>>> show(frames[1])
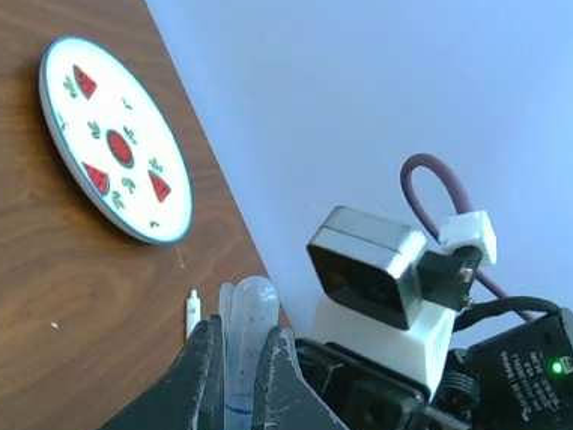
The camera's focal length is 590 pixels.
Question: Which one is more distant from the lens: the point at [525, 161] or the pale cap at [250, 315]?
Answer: The point at [525, 161]

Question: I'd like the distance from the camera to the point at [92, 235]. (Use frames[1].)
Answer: About 0.47 m

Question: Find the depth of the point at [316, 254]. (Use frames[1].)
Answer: About 0.23 m

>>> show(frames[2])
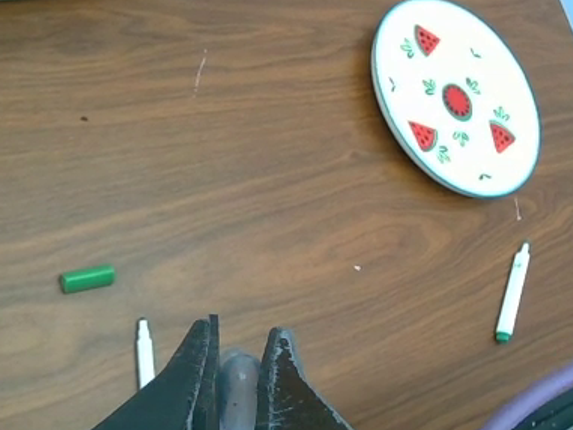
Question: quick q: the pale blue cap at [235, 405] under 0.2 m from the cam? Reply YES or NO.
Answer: YES

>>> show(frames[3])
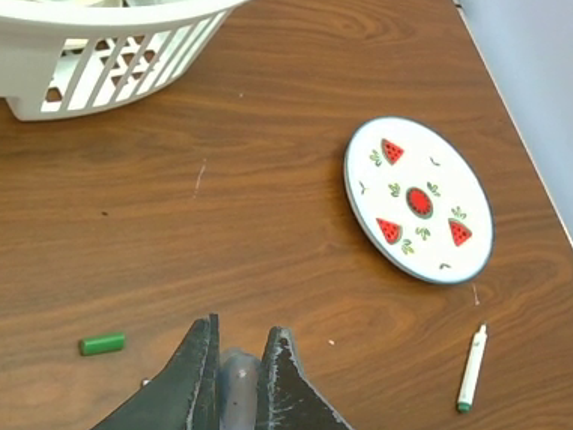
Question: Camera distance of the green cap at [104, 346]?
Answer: About 0.42 m

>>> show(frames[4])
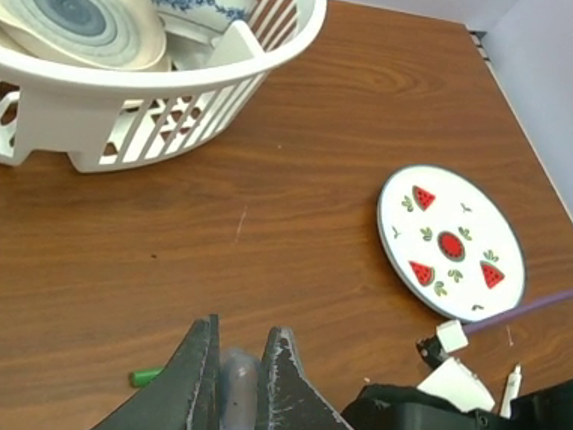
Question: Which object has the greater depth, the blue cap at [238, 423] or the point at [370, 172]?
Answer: The point at [370, 172]

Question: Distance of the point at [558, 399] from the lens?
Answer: About 0.28 m

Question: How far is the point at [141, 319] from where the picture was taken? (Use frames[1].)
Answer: About 0.48 m

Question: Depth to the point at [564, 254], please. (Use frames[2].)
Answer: About 0.60 m

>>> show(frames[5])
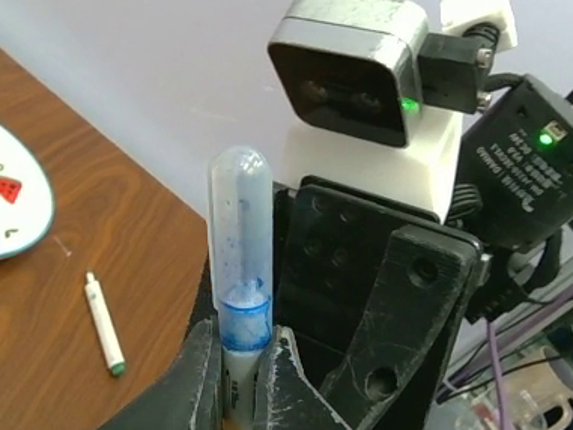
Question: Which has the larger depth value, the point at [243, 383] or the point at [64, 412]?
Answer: The point at [64, 412]

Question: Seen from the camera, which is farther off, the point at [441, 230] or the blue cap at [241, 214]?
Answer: The point at [441, 230]

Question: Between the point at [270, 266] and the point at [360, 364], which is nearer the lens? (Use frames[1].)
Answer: The point at [360, 364]

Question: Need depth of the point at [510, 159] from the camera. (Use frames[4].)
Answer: About 0.86 m

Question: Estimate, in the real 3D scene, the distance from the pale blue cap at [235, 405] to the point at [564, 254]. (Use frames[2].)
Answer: About 0.56 m

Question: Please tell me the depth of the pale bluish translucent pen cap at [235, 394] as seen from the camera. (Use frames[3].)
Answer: About 0.12 m

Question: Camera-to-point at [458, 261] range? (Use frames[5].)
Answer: About 0.16 m

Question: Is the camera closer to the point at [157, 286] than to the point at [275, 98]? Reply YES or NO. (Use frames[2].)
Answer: YES

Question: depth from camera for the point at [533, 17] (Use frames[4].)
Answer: About 0.98 m

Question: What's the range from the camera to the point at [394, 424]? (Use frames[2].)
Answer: About 0.44 m

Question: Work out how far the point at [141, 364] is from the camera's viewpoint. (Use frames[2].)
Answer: About 0.36 m

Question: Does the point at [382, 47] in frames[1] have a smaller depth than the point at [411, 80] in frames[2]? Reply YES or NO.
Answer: NO

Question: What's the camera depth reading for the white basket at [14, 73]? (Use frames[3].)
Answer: About 0.41 m

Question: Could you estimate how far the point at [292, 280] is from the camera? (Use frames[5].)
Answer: About 0.20 m

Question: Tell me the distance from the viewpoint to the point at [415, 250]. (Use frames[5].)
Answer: About 0.16 m

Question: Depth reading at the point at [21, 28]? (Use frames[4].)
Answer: About 0.49 m

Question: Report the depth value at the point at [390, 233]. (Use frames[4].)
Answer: About 0.65 m

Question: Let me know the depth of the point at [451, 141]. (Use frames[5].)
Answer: About 0.18 m

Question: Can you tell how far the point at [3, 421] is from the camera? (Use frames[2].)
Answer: About 0.32 m

